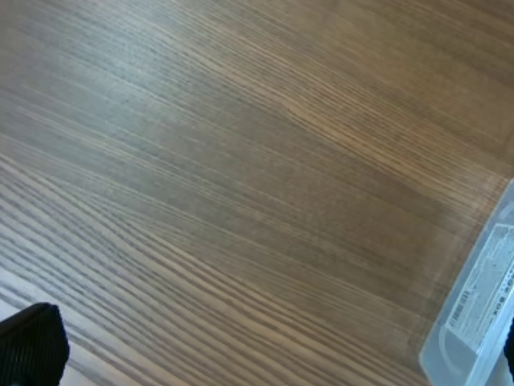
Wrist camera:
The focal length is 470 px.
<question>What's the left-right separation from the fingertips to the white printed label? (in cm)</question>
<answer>Right: 13.7 cm.</answer>
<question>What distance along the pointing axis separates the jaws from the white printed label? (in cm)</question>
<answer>17.4 cm.</answer>
